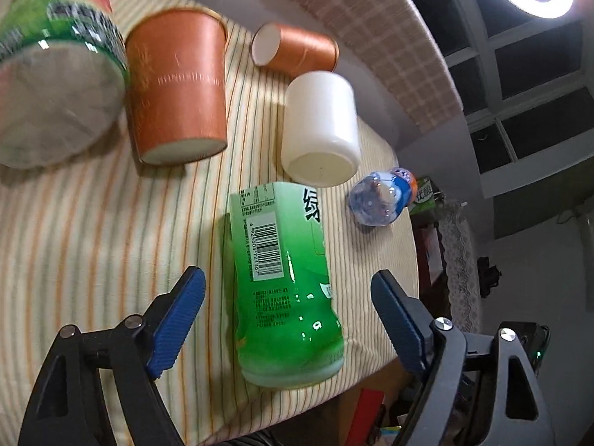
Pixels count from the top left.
Seen from the camera, the large orange cup located at column 176, row 96 lies at a depth of 0.108 metres.
Looking at the white cup located at column 320, row 153 and the striped cloth located at column 81, row 240, the camera sits closer to the striped cloth.
Side to side, the width of the white cup located at column 320, row 153 is about 0.065 metres.
From where the picture was taken, the orange paper cup located at column 295, row 52 is about 0.227 metres away.
